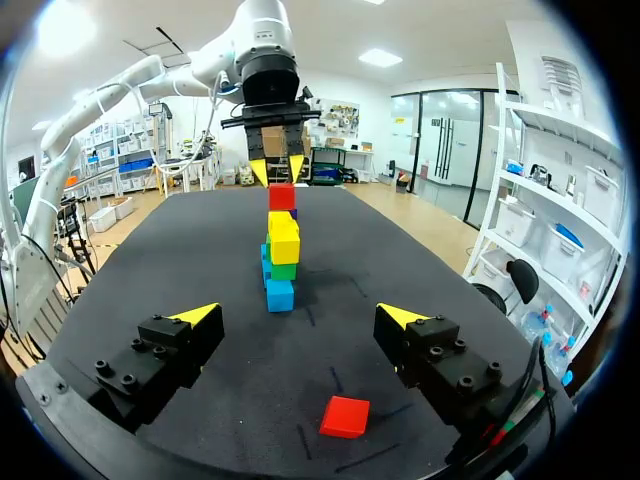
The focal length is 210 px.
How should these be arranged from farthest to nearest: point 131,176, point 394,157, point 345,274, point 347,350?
point 394,157, point 131,176, point 345,274, point 347,350

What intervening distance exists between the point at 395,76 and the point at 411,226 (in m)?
3.384

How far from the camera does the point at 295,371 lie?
172 millimetres

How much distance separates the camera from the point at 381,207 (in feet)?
10.039

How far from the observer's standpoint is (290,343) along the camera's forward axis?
20.3cm

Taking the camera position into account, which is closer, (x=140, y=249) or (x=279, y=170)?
(x=140, y=249)

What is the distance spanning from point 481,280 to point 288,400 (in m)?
1.585

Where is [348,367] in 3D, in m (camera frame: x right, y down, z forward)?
(0.042, 0.133, 0.177)

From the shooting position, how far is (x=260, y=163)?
26.2cm

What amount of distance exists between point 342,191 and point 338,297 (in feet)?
1.848

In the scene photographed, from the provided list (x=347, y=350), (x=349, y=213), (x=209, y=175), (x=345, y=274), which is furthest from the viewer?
(x=209, y=175)

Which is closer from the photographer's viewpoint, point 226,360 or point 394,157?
point 226,360

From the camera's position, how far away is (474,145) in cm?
242.0

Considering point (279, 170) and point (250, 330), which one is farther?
point (279, 170)

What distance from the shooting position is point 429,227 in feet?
8.093

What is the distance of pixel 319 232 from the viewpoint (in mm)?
454

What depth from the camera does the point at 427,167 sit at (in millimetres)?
3633

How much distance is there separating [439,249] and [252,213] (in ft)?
6.979

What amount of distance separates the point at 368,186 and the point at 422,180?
119.0 centimetres

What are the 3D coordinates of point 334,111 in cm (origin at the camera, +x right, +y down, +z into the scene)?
(60.4, -265.0, 401.2)

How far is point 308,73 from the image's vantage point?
3.518 meters

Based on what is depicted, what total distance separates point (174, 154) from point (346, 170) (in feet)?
12.147

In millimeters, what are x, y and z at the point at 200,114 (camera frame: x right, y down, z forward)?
(-2140, -2410, 3386)
